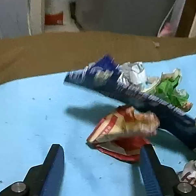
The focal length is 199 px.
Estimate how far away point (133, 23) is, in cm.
110.5
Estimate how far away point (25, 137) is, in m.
0.14
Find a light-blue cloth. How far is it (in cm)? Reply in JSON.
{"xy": [21, 123], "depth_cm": 14.8}
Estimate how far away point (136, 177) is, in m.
0.13
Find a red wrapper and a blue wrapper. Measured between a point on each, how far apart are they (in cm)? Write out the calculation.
Red wrapper: at (122, 134), depth ≈ 13.2 cm
Blue wrapper: at (124, 92), depth ≈ 13.9 cm
Difference in the image plane ≈ 2.8 cm
Depth difference = 13.9 − 13.2 = 0.7 cm
Distance = √(difference in the image plane² + depth difference²) = √(2.8² + 0.7²) = 2.9 cm
